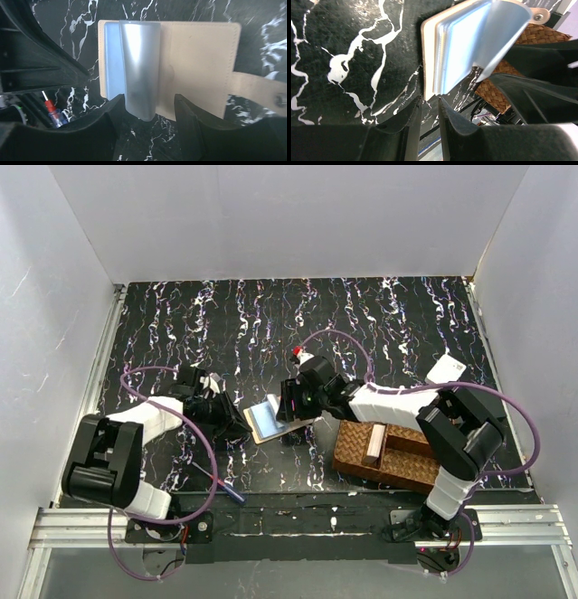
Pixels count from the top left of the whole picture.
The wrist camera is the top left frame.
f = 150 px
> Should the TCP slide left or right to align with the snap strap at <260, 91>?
right
